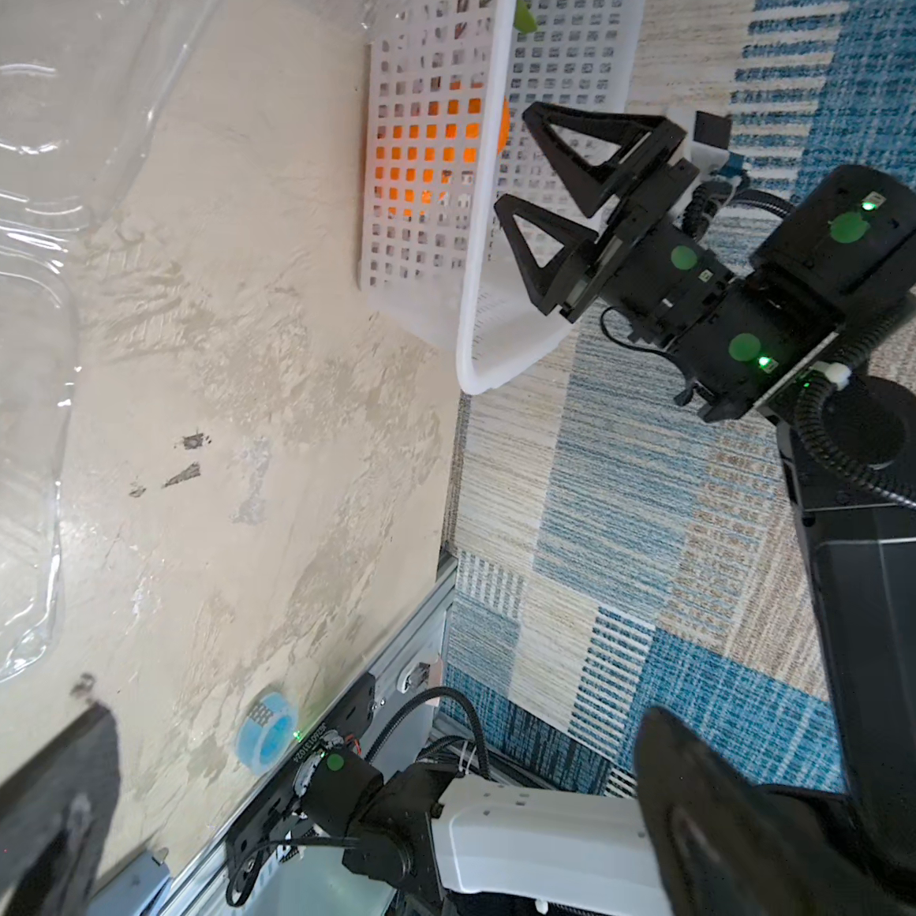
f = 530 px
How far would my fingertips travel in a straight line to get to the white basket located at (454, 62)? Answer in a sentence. The distance from the fingertips to the white basket located at (454, 62) is 11.3 in.
